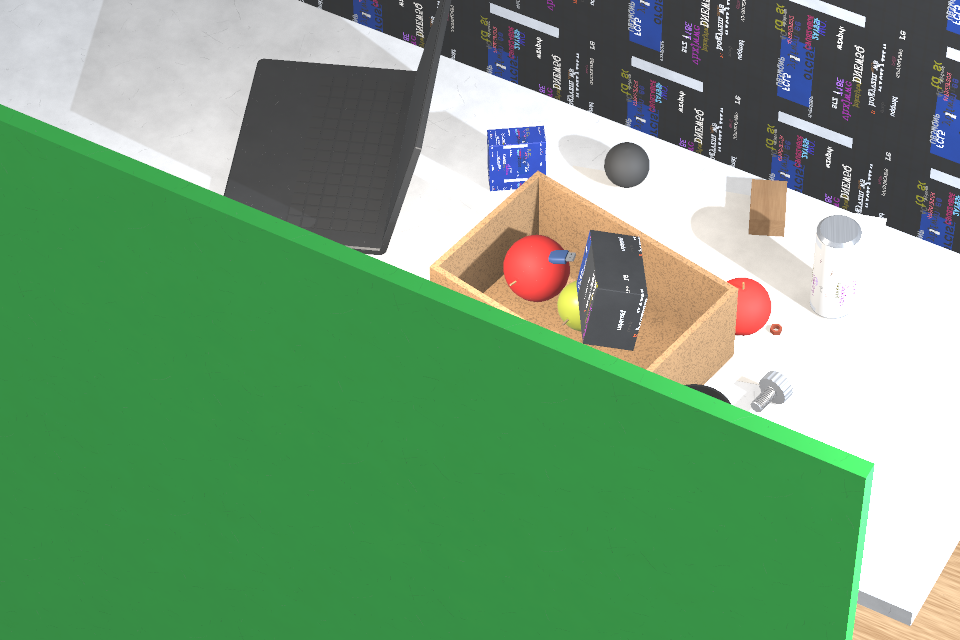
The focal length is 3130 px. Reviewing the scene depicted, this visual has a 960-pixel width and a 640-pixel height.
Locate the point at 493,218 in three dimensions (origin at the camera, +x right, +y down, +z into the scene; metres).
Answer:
(0.016, -0.120, 3.709)

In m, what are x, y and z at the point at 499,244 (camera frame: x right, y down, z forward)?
(0.023, -0.091, 3.755)

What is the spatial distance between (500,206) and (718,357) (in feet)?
1.03

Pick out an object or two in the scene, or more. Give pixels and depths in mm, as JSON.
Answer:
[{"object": "bolt", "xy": [772, 390], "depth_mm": 3650}, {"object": "box", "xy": [515, 156], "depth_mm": 3857}]

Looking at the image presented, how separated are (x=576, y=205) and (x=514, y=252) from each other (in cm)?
9.3

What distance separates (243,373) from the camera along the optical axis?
3.37 meters

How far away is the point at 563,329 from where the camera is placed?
12.289 ft

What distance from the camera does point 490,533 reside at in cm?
333.9

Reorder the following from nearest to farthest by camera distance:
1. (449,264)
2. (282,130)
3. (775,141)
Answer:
(449,264), (282,130), (775,141)

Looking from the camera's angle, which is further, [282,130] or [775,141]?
[775,141]

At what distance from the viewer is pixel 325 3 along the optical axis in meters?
4.57

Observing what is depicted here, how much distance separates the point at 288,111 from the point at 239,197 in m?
0.16

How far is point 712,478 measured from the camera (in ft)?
10.06

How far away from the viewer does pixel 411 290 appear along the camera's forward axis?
310.5 cm

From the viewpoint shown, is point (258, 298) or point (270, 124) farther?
point (270, 124)

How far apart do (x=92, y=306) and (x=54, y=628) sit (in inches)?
28.60

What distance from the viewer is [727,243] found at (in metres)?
3.84

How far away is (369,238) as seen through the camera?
3.84 metres
